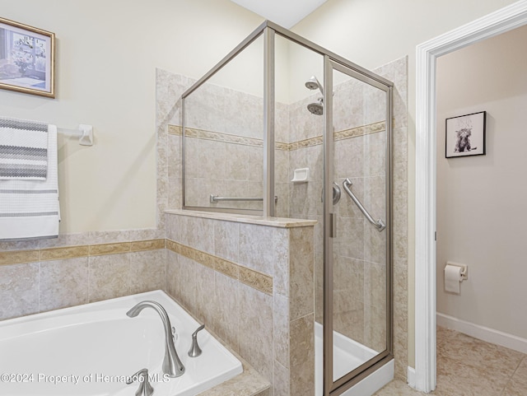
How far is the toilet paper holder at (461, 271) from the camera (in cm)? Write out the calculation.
Edges: (450, 261), (465, 279)
Actual span ~ 20.4 cm
Apparent span = sqrt((465 - 450)**2 + (279 - 261)**2) = 23 px
Focal length ~ 280 px
Distance = focal length * actual span / apparent span = 280 * 20.4 / 23 = 248.3 cm
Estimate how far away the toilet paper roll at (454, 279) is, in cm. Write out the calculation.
Edges: (453, 265), (452, 293)
Actual span ~ 24.2 cm
Apparent span = sqrt((453 - 452)**2 + (293 - 265)**2) = 28 px
Distance = focal length * actual span / apparent span = 280 * 24.2 / 28 = 242.0 cm
